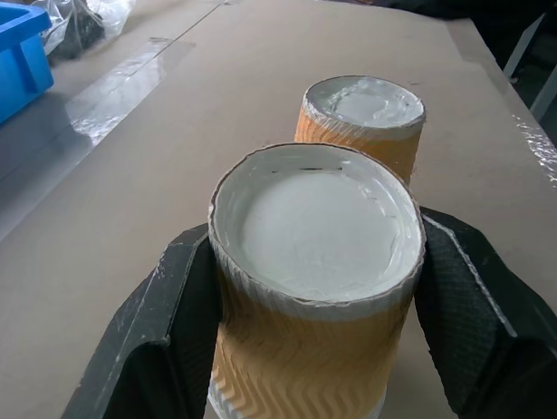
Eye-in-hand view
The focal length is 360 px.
Prompt: Give the 3D distance separating the spot at x=540, y=230 and the spot at x=353, y=220.
A) 19.2 cm B) 30.2 cm
Response: A

Prompt: I want to know how far the spot at x=540, y=230 is from the camera.
A) 80.6 cm B) 21.8 cm C) 33.7 cm D) 52.1 cm
Response: B

Prompt: Who's farther from the camera here, the spot at x=148, y=309 or the spot at x=480, y=145?
A) the spot at x=480, y=145 B) the spot at x=148, y=309
Response: A

